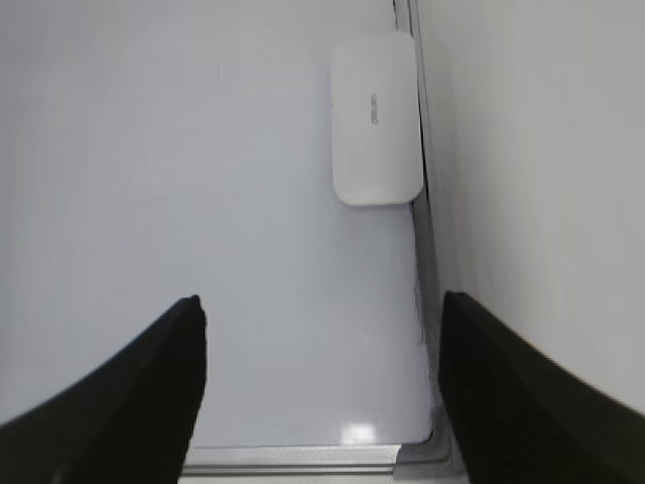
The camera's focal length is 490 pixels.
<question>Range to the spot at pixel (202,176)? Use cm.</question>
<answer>38.8 centimetres</answer>
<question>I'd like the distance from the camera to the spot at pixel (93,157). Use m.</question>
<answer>0.406 metres</answer>
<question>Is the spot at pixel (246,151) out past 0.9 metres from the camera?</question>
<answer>no</answer>
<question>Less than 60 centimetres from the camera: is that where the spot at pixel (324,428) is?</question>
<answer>yes</answer>
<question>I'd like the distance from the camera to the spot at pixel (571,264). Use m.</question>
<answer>0.334 metres</answer>
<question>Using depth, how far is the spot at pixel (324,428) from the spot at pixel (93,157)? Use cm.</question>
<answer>27.8 centimetres</answer>
